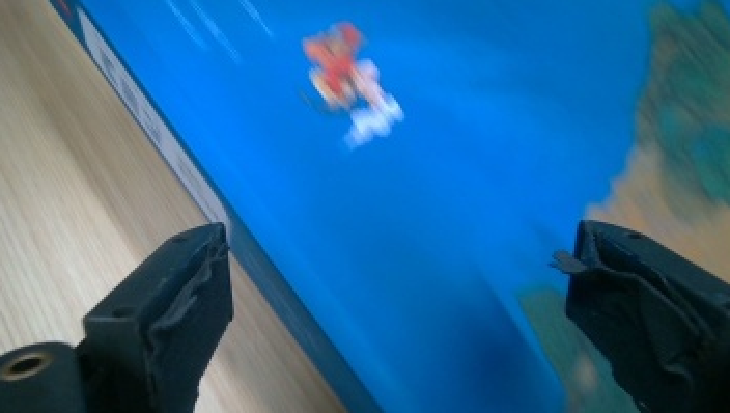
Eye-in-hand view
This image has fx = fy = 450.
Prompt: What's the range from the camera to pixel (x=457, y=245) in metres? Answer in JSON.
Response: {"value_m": 0.151}

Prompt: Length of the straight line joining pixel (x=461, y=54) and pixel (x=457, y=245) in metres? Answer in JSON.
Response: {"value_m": 0.090}

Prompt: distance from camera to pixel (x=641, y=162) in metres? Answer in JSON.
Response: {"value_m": 0.191}

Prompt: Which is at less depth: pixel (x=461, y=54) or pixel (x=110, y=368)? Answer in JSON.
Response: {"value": "pixel (x=110, y=368)"}

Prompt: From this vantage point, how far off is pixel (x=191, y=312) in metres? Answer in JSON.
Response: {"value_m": 0.076}

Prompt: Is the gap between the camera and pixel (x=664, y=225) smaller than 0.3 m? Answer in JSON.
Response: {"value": true}

